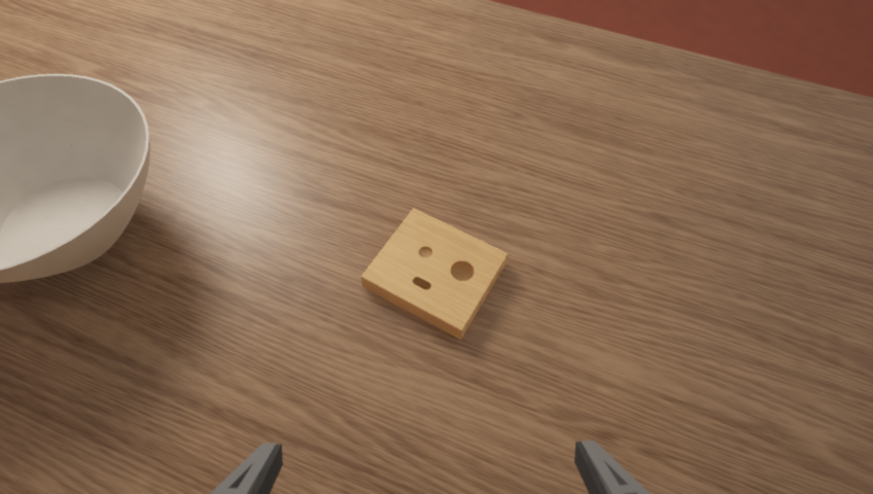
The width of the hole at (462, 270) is 16 mm.
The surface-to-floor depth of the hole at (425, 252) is 4 mm.
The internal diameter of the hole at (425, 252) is 10 mm.
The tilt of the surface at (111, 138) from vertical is 34 deg.
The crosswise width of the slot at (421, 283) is 6 mm.
